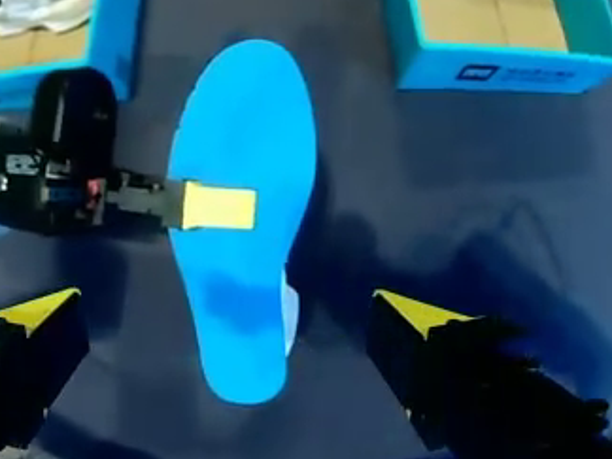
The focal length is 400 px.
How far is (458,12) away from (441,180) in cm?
28.1

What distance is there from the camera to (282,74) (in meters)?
0.23

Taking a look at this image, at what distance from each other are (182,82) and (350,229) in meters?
0.33

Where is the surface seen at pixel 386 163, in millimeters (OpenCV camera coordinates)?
(115, -90, 552)

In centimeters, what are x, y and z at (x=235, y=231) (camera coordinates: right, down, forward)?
(-4.1, 0.1, 22.9)

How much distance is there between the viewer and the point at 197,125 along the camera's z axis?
8.98 inches

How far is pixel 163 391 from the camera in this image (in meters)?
0.54

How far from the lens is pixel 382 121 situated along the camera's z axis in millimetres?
552

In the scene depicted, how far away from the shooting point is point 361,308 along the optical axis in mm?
549

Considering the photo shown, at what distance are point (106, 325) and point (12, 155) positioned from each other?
40.8cm

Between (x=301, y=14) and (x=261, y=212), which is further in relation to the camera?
(x=301, y=14)

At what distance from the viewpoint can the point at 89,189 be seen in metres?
0.21

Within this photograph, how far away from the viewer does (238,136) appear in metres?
0.23

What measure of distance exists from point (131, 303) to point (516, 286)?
22.77 inches

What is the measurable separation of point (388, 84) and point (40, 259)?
60.9cm

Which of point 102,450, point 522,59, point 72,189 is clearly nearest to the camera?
point 72,189

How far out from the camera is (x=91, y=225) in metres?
0.22

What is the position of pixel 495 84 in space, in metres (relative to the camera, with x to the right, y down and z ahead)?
(0.295, -0.199, 0.524)

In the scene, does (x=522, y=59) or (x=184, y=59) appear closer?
(x=522, y=59)

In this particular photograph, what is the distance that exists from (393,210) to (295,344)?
0.751ft

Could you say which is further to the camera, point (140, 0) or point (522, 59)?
point (140, 0)

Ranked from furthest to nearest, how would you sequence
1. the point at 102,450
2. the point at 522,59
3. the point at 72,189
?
the point at 102,450 > the point at 522,59 > the point at 72,189

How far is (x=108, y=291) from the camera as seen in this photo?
539 mm
